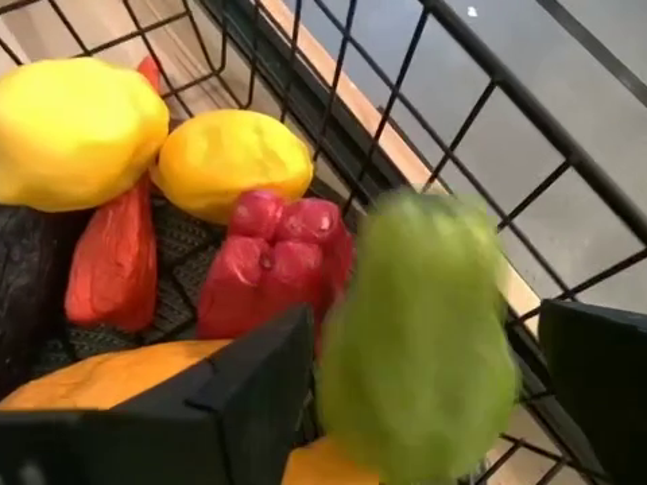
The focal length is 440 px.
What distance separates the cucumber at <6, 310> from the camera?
0.167 m.

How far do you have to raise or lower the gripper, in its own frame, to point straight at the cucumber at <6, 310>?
Down: 0.027 m.

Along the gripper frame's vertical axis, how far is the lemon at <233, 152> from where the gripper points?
Up: 0.027 m.

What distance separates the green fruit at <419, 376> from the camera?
0.099 m.

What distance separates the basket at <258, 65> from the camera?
0.245 m.

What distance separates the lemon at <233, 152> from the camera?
0.181 m.

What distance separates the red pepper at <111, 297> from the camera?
0.171 m.

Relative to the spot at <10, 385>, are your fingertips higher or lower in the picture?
Higher.

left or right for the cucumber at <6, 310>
Left.

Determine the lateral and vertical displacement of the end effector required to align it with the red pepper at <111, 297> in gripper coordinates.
Left: 0.119 m / down: 0.024 m.

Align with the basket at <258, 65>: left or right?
Left.

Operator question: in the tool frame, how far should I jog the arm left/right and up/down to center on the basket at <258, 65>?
Left: 0.083 m / up: 0.063 m.

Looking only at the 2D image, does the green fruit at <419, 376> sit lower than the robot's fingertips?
Yes.

